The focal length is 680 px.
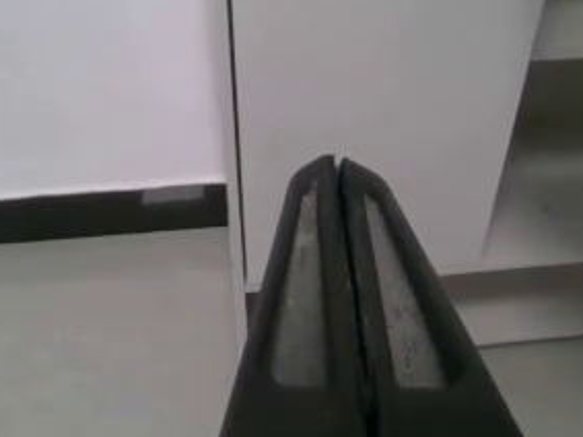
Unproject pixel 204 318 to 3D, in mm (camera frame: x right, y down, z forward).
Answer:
(-93, 105, 709)

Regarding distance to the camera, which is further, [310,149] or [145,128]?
[145,128]

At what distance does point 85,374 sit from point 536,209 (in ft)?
1.570

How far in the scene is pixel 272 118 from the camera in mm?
478

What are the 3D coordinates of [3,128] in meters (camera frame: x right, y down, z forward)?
(-0.303, -0.094, 0.696)

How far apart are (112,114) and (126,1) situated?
0.123 m

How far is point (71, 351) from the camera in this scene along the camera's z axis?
674mm

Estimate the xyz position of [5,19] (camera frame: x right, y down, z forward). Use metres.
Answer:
(-0.274, -0.189, 0.632)

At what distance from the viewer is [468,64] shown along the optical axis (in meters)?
0.481

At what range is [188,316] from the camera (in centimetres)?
71.0

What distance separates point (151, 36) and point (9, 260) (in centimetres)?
30.3

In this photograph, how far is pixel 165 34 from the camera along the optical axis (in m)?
0.664

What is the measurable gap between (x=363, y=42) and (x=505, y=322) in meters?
0.392

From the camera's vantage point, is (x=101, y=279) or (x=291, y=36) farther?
(x=101, y=279)

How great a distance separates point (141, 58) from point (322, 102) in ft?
0.898

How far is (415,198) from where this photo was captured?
1.808 ft

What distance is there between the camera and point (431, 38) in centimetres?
46.1

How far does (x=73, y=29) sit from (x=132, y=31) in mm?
57

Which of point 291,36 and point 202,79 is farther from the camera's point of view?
point 202,79

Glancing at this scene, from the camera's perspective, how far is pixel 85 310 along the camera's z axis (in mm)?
709

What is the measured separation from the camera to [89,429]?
2.024 feet
